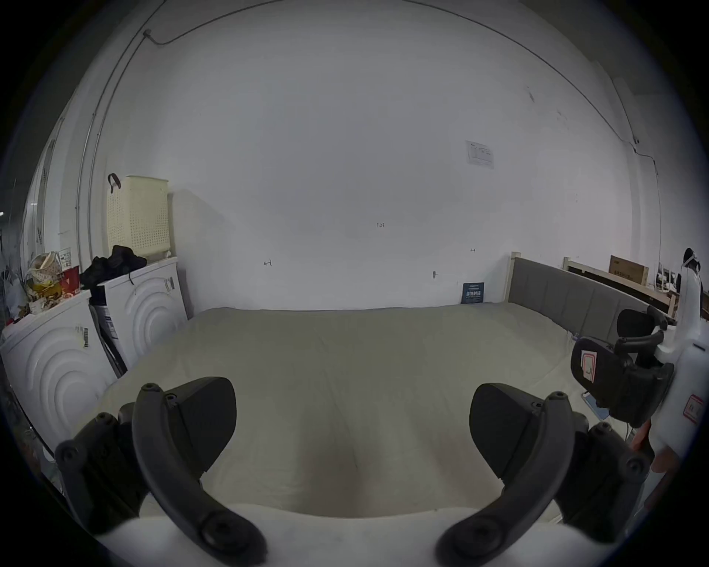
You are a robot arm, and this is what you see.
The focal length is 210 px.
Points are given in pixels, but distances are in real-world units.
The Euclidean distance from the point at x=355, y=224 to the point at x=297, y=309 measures 598mm.
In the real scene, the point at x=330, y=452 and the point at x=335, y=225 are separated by 1014mm, point to point.
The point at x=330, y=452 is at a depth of 358mm.
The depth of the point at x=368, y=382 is 590mm.
